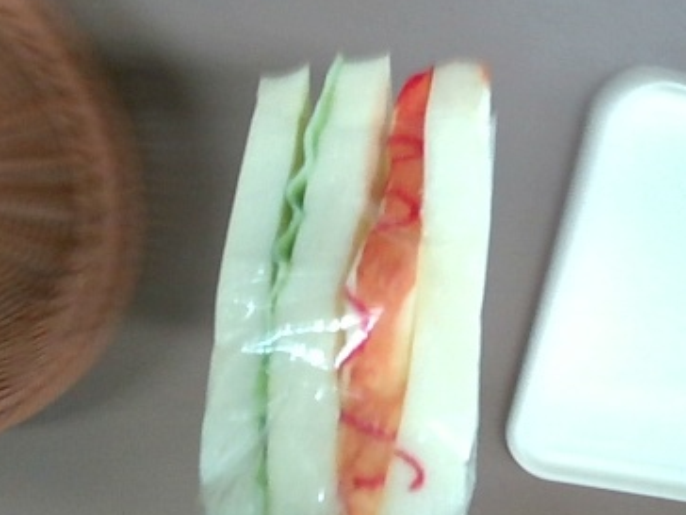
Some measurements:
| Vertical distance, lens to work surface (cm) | 42.4 |
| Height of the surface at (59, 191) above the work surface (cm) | 1.6 |
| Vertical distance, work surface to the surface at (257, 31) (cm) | 0.0 |
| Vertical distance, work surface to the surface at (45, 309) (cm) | 1.7 |
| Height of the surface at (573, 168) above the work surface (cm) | 0.0 |
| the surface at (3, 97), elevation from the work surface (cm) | 1.6 |
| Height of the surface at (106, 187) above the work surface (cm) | 3.1 |
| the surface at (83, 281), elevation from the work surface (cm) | 2.6 |
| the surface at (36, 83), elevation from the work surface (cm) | 1.7 |
